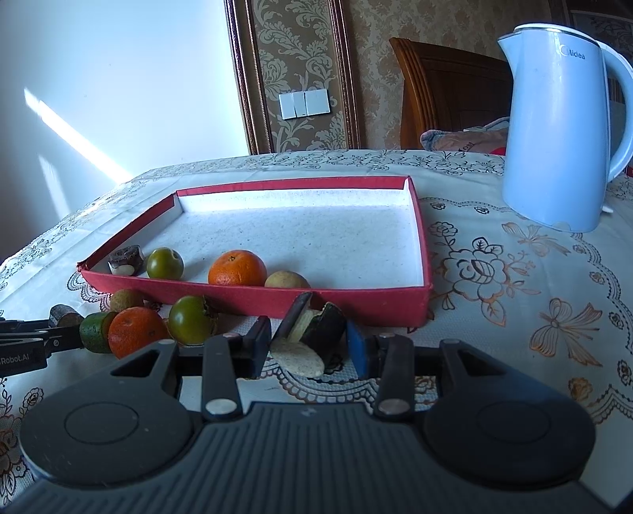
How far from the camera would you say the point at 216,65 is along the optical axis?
31.02 inches

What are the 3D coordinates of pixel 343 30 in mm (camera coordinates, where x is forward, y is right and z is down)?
(836, 129, -793)

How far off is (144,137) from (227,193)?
2.338 feet

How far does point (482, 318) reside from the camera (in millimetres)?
168

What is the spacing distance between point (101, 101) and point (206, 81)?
38.2cm

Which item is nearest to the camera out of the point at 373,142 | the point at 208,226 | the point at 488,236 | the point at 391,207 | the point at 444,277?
the point at 444,277

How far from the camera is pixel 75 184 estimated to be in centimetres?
79.4

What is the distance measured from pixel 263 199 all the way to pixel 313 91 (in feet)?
2.392

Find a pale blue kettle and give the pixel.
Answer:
(562, 127)

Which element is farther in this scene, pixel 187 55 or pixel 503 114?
pixel 503 114

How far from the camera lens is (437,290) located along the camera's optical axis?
201 millimetres

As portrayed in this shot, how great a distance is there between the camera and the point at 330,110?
0.963 m

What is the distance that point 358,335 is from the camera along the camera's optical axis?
112mm

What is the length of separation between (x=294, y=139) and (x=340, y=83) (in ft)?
0.885

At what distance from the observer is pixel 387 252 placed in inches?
9.78

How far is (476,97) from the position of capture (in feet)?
3.569

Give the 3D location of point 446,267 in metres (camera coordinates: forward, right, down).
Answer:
(0.221, 0.112, 0.014)

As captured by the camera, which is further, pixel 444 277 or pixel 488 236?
pixel 488 236
